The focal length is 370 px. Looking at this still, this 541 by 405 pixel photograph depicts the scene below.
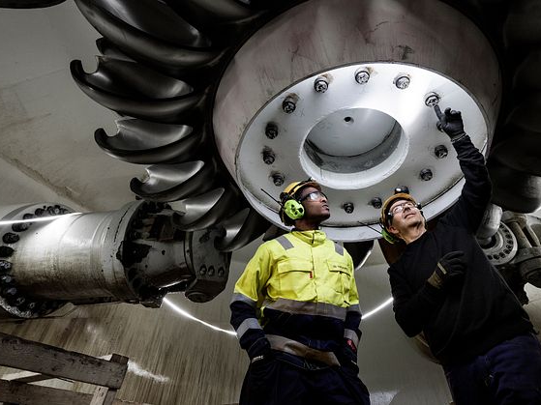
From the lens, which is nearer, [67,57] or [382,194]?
[382,194]

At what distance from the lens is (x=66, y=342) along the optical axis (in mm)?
2311

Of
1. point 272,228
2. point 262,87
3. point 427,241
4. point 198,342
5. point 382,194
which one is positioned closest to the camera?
point 262,87

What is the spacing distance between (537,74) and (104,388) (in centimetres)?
238

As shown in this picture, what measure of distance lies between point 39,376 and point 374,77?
214cm

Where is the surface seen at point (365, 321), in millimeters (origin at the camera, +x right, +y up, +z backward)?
(842, -1052, -3201)

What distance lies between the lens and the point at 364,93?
1.30 metres

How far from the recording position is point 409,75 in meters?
1.27

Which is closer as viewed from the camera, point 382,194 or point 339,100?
point 339,100

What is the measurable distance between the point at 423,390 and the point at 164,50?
2761 mm

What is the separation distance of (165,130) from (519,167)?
1.49 m

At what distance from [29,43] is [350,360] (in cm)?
215

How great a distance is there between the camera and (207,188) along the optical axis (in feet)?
5.36

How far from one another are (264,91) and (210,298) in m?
1.23

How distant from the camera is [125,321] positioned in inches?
101

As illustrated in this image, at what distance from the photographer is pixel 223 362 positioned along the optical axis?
2925mm

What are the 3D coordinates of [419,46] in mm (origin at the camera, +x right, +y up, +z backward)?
(429, 448, -1028)

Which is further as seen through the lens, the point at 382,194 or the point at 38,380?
the point at 38,380

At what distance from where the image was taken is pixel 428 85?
1.29 meters

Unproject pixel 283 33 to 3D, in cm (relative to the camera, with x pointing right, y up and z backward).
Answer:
(4, 51, -112)

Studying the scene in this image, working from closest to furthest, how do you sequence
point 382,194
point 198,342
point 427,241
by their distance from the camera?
point 427,241 → point 382,194 → point 198,342

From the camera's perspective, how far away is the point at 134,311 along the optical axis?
2.62 meters

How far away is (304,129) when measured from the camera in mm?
1366
